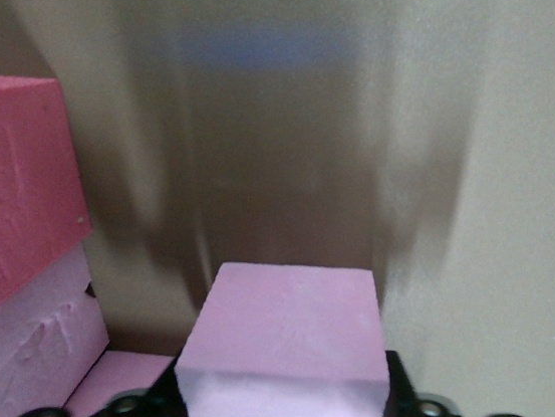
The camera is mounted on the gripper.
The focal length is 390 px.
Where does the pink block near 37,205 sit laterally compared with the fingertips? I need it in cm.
Left: 8.1 cm.

